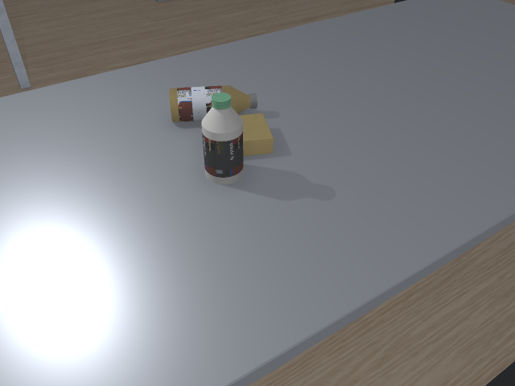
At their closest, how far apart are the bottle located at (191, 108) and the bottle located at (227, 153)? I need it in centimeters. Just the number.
12
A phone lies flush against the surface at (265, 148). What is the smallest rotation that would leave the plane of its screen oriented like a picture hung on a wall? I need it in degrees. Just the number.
0
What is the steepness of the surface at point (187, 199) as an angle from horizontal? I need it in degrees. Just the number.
0
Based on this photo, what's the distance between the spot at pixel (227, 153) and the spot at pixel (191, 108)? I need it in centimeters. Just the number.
20
